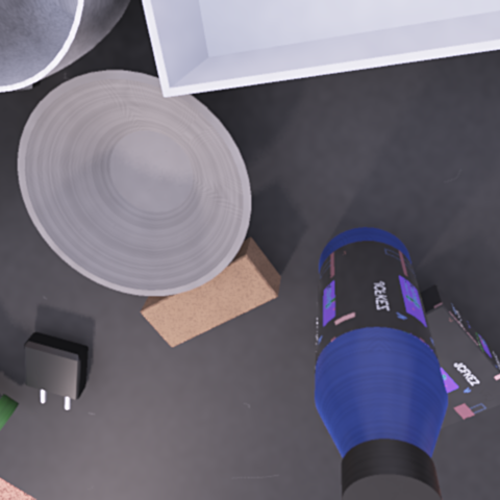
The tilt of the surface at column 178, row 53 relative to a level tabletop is 90°.
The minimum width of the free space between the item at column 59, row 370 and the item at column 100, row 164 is 84 mm.
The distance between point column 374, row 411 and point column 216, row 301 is 127 mm.
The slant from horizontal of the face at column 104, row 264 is 46°.
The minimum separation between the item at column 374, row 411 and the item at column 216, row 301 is 22 mm.
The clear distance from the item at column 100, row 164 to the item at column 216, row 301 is 11 mm.
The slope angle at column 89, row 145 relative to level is 44°.
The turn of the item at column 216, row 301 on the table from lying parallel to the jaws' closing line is 35°.
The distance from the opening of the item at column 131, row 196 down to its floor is 32 mm.
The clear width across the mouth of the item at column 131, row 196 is 110 mm.
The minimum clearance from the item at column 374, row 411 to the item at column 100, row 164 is 44 mm.
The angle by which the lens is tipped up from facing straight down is 31°.
